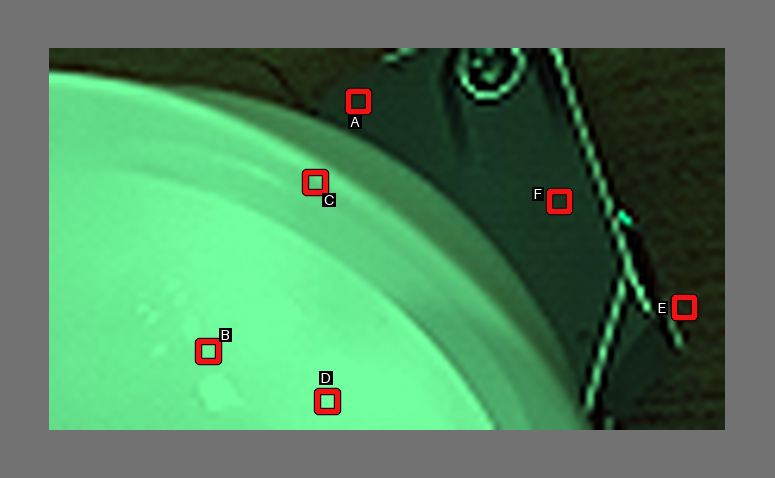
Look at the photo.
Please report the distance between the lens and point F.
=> 19 in
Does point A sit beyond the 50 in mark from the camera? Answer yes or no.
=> no
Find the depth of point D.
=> 6 in
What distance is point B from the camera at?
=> 6 in
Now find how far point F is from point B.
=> 15 in
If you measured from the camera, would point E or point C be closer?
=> point C
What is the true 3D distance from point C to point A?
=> 20 in
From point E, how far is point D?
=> 25 in
